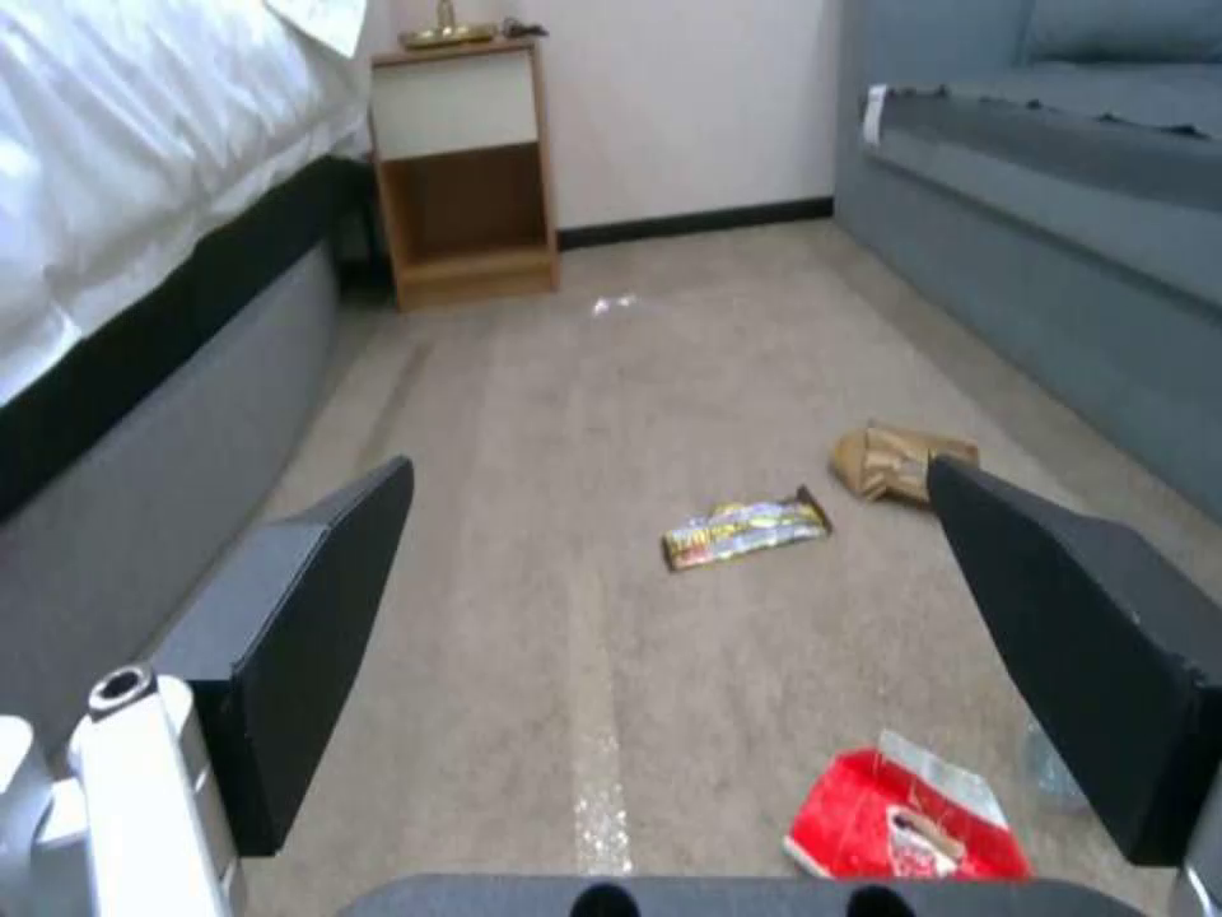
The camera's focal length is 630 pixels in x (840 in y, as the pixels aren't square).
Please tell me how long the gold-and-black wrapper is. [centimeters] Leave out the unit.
20.5
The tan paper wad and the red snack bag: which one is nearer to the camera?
red snack bag
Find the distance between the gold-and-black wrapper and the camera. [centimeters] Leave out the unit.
76.3
